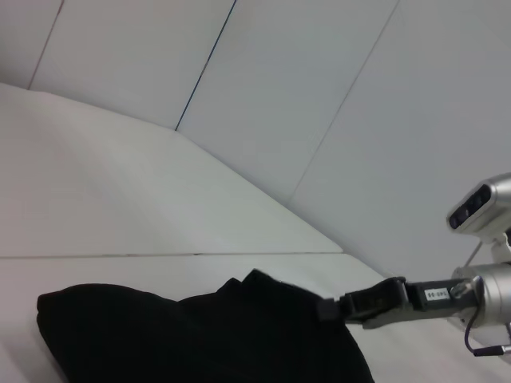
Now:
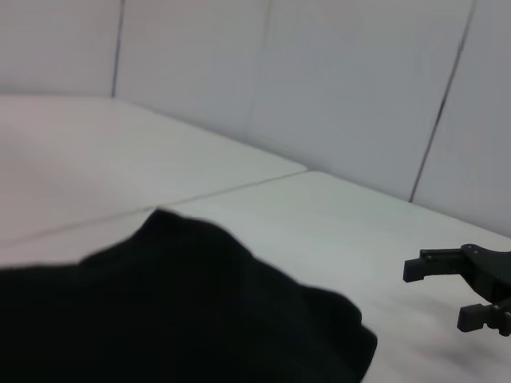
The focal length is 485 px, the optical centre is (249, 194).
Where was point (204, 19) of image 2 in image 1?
[281, 86]
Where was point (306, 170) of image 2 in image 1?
[341, 252]
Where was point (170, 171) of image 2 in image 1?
[218, 219]
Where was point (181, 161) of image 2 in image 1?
[229, 212]
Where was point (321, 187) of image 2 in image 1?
[353, 273]
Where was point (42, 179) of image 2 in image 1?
[108, 199]
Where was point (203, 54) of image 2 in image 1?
[271, 116]
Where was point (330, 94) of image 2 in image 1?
[383, 187]
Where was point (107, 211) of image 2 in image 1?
[161, 246]
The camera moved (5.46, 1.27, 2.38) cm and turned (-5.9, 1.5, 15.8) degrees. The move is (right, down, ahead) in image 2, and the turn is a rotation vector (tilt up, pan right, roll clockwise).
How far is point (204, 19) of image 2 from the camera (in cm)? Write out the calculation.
Same point in image 1: (281, 86)
Lens distortion: small
With the camera's turn undone = (281, 86) rotated by (5.9, -1.5, -15.8) degrees = (231, 30)
Disparity in x = 231 - 204 = 27 px
Pixels from centre = 231 - 249 = -18 px
Depth = (focal length * move right - pixels from centre * move ahead) / disparity = (485 * 5.46 - (-18) * 2.38) / 27 = (2648.1 - (-42.84)) / 27 = 2690.94 / 27 = 99.7 cm
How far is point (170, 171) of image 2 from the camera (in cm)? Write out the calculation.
Same point in image 1: (218, 219)
Lens distortion: small
With the camera's turn undone = (218, 219) rotated by (5.9, -1.5, -15.8) degrees = (207, 179)
Disparity in x = 207 - 170 = 37 px
Pixels from centre = 207 - 249 = -42 px
Depth = (focal length * move right - pixels from centre * move ahead) / disparity = (485 * 5.46 - (-42) * 2.38) / 37 = (2648.1 - (-99.96)) / 37 = 2748.06 / 37 = 74.3 cm
